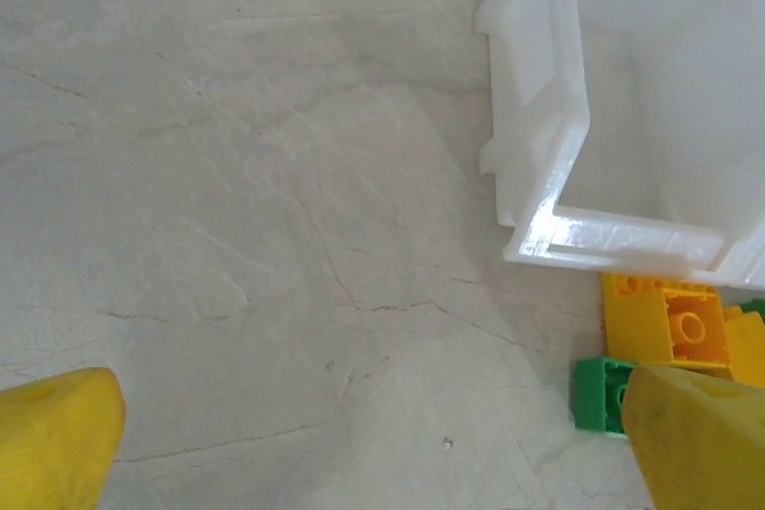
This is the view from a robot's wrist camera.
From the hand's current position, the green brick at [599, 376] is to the right.
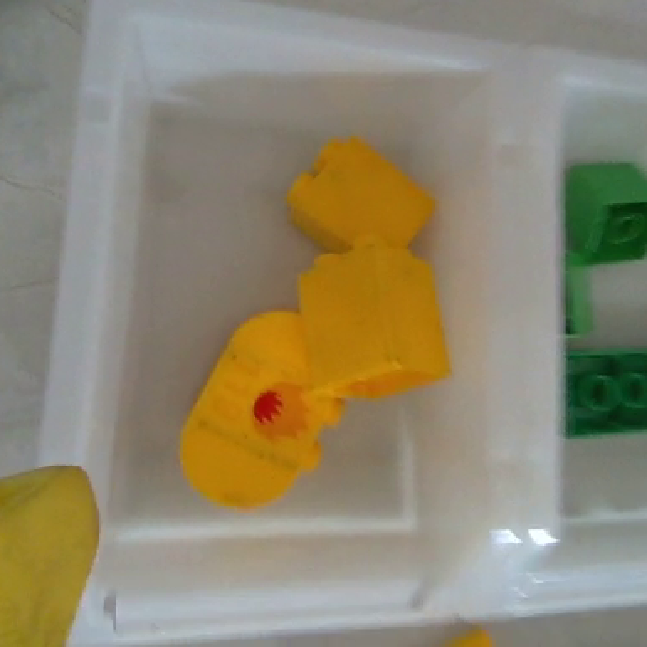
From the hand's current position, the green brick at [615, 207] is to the right.
